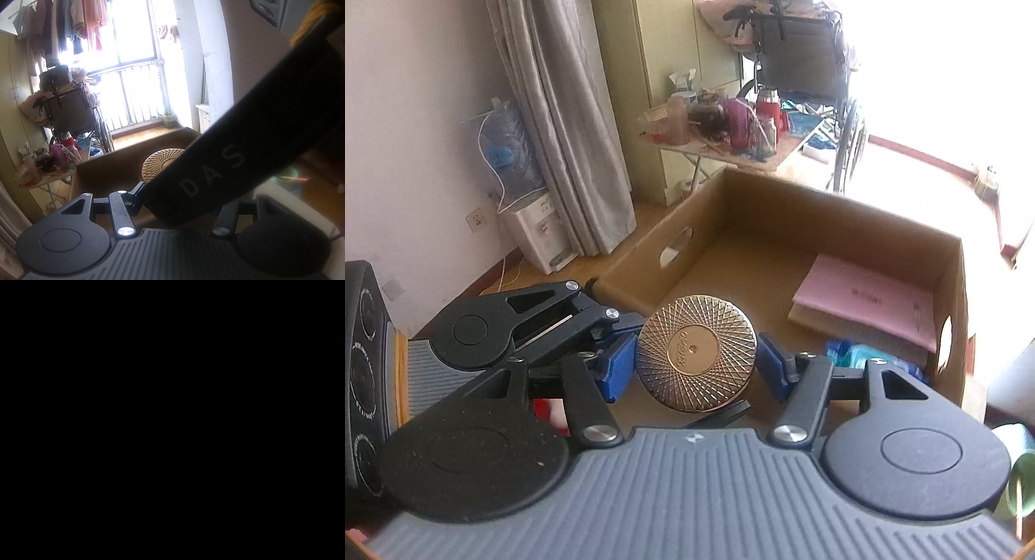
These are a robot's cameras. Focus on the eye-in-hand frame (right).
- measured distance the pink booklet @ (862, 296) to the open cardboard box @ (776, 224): 18 centimeters.
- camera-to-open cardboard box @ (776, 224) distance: 51 centimeters.
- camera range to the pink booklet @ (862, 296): 40 centimeters.
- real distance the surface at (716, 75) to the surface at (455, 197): 141 centimeters.
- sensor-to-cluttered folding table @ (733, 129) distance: 100 centimeters.
